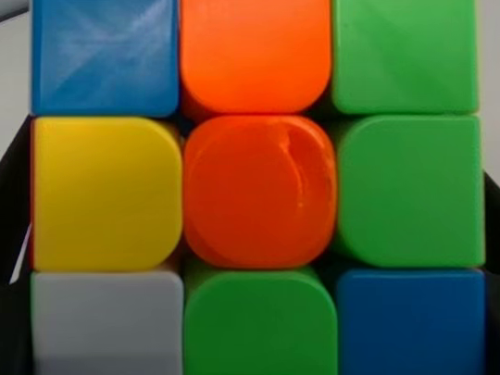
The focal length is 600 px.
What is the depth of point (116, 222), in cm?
7.7
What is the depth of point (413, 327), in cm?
7.8
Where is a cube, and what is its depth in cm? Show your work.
Location: (103, 12)
Edges: (32, 43), (177, 43)
Apparent size = 177 − 32 = 145 px
Actual size ≈ 1.9 cm
Distance = focal length × actual size ÷ apparent size = 600 × 1.9 ÷ 145 = 7.9 cm
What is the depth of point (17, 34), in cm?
23.5
